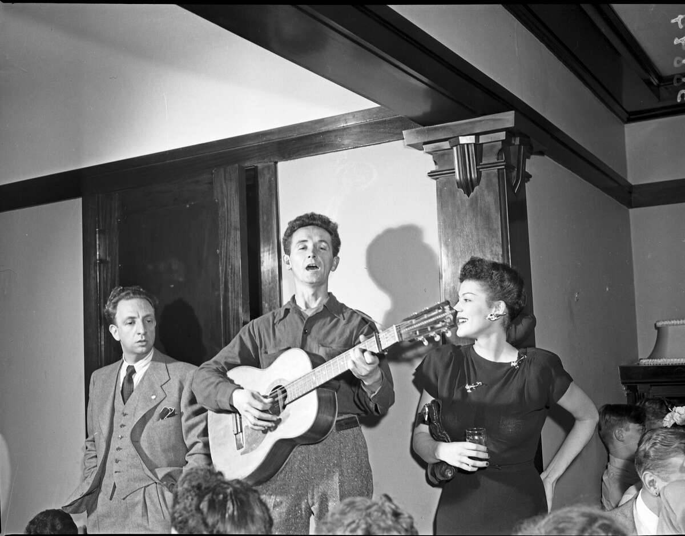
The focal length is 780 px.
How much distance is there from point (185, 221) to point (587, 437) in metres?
1.68

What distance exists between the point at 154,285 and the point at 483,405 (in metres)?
1.39

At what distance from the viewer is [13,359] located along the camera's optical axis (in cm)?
327

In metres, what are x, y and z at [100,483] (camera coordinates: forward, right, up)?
(3.00, -0.93, -0.83)

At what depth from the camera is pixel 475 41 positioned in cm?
257

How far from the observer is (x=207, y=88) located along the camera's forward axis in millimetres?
3172

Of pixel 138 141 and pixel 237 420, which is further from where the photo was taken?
pixel 138 141

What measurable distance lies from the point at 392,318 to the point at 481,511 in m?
0.73

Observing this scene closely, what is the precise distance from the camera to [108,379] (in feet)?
10.00

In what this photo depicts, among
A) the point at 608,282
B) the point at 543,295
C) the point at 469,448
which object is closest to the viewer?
the point at 469,448

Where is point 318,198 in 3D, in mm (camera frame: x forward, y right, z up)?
(2924, -88, 258)

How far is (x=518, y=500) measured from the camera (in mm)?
2406

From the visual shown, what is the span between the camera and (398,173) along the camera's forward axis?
110 inches

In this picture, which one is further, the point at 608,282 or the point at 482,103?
the point at 608,282

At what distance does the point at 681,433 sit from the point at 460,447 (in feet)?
2.16

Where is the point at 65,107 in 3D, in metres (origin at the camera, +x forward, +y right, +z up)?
(3.32, -1.18, 0.68)

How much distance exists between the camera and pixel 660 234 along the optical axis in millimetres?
3730

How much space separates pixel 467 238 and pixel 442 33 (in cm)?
66

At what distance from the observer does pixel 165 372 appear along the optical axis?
2912 mm

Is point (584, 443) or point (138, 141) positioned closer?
point (584, 443)

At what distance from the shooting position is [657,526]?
6.67ft

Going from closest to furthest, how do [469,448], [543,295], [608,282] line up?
[469,448]
[543,295]
[608,282]

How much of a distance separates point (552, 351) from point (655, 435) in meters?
0.64
